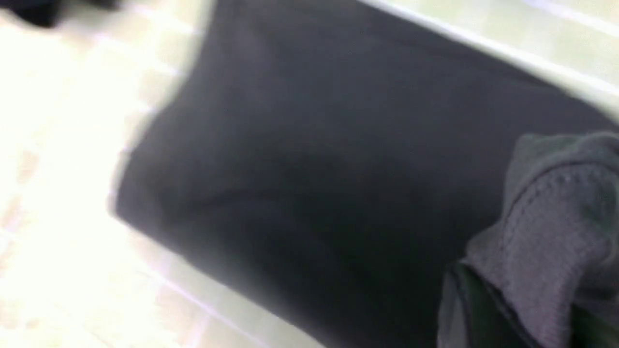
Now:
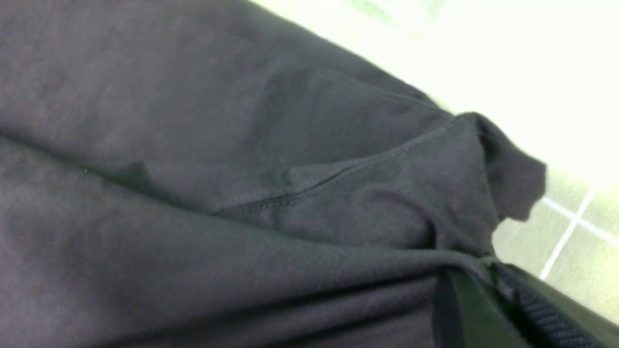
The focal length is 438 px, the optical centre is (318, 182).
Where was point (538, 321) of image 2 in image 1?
on the gripper
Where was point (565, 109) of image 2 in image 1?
out of view
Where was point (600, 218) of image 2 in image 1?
out of view
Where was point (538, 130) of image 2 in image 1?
out of view
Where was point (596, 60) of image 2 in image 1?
out of view
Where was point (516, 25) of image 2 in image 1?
out of view
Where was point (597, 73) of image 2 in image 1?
out of view
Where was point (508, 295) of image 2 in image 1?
on the gripper
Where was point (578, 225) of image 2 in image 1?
out of view
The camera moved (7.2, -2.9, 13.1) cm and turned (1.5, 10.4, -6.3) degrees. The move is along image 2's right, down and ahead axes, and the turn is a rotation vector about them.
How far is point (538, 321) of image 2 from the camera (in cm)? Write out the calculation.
In image 1: it moves with the camera, so can't triangulate
Depth by eye ≈ 8.5 cm
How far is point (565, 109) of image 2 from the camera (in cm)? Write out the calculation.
In image 1: out of view, so can't triangulate
Depth by eye ≈ 19.9 cm
